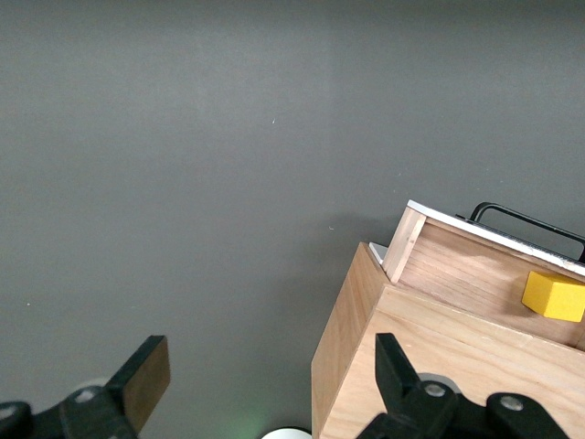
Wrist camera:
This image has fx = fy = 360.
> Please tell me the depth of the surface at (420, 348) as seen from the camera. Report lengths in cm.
42.9cm
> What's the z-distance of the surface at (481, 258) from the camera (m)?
0.490m
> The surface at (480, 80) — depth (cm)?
56.0cm
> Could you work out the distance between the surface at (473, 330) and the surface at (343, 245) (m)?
0.256m
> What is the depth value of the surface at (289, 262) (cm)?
63.3cm
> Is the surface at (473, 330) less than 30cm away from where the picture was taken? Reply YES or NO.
NO
